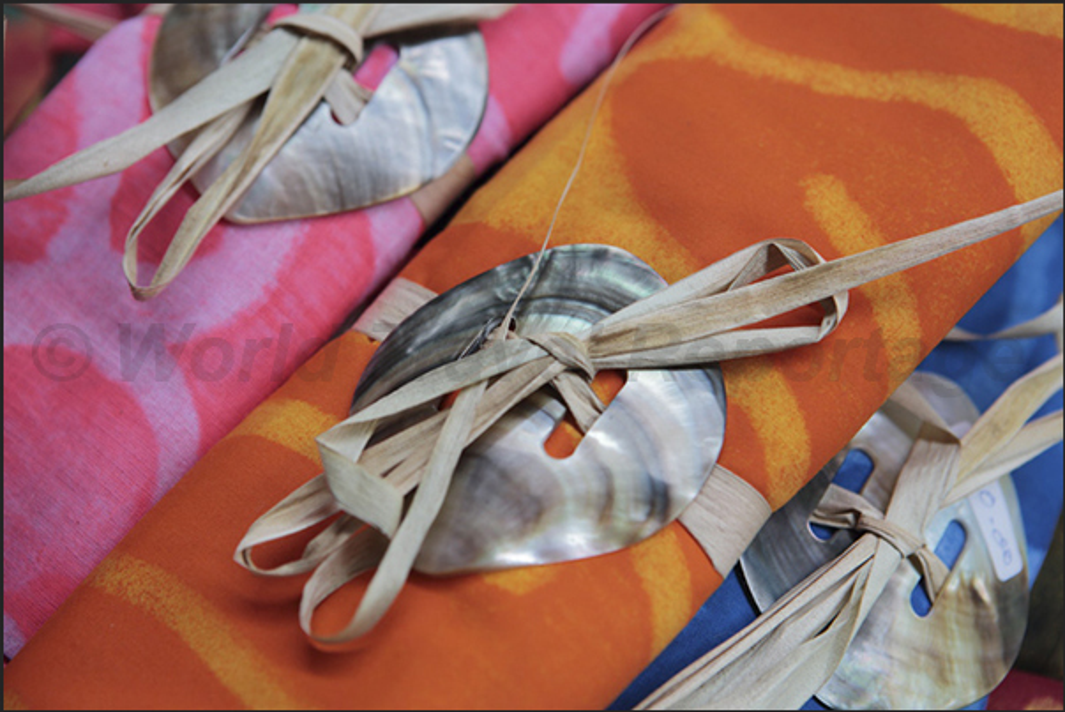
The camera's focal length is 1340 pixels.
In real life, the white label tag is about 24 mm long.
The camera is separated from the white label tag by 347 mm.
